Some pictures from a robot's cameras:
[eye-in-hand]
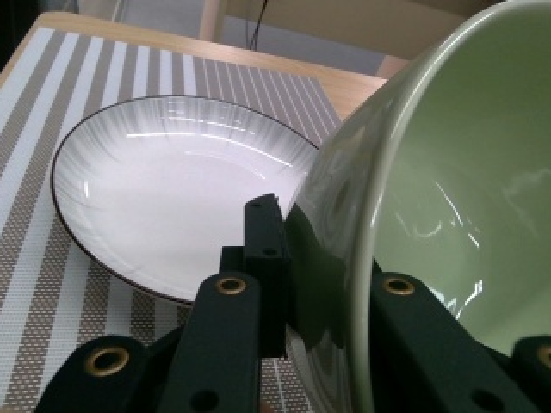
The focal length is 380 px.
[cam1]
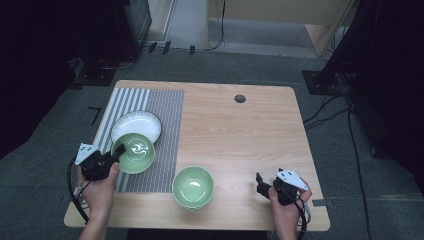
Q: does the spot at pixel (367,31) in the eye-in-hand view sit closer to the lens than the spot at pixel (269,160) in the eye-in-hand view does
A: No.
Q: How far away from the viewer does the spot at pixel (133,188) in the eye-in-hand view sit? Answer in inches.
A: 9.1
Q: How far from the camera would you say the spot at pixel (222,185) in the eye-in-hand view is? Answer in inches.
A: 10.3
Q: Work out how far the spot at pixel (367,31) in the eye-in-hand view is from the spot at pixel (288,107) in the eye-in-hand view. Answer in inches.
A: 56.9
